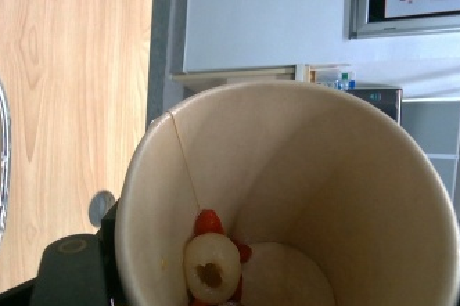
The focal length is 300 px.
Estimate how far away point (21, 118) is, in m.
0.287
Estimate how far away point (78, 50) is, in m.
0.345
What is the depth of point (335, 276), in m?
0.128
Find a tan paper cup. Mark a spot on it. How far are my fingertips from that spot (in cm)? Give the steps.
Where the fingertips would meet: pixel (262, 183), depth ≈ 11.2 cm
Tan paper cup: pixel (279, 154), depth ≈ 11.6 cm
Ahead = object depth - fingertip depth = 11.6 - 11.2 = 0.4 cm
Right of the fingertips ≈ 0.7 cm
Down from the fingertips ≈ -1.1 cm
Straight-line distance = sqrt(ahead^2 + right^2 + down^2) = sqrt(0.4^2 + 0.7^2 + (-1.1)^2) = 1.4 cm
